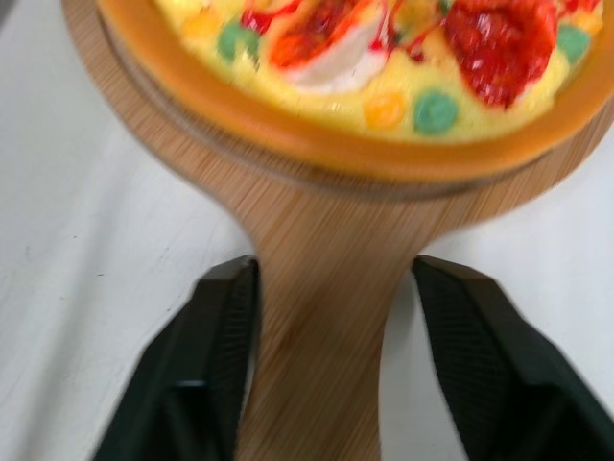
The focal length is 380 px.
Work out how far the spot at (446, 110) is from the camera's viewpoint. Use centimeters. 9.4 cm.
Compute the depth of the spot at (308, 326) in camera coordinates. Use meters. 0.094 m.
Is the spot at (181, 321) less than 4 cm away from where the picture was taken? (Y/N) N.
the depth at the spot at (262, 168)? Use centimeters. 10.8 cm.
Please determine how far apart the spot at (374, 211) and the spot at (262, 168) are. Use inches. 1.3 in.
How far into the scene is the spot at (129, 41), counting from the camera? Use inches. 3.7 in.
